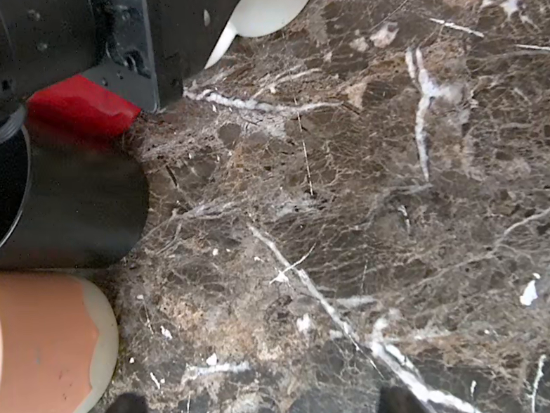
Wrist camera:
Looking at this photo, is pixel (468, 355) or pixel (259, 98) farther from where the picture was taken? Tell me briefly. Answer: Probably pixel (259, 98).
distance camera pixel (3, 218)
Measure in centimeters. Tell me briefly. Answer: Maybe 29.6 centimetres.
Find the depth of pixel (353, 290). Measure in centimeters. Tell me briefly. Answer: Roughly 26.2 centimetres.
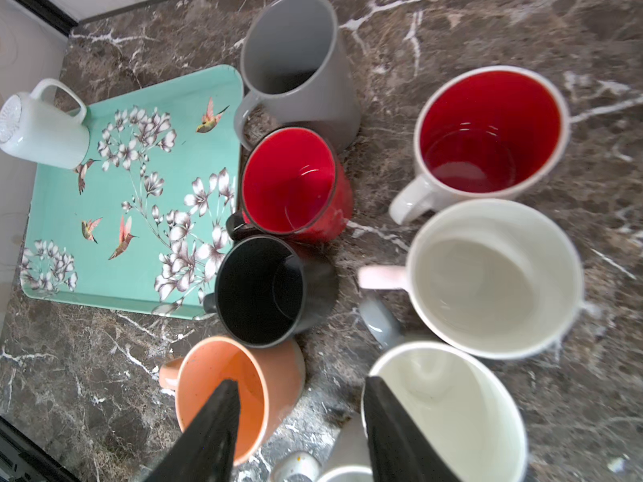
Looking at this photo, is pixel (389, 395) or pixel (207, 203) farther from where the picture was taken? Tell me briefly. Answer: Probably pixel (207, 203).
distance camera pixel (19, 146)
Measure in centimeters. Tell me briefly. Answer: Maybe 36.3 centimetres.
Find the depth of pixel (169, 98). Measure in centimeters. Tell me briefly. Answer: Roughly 38.7 centimetres.
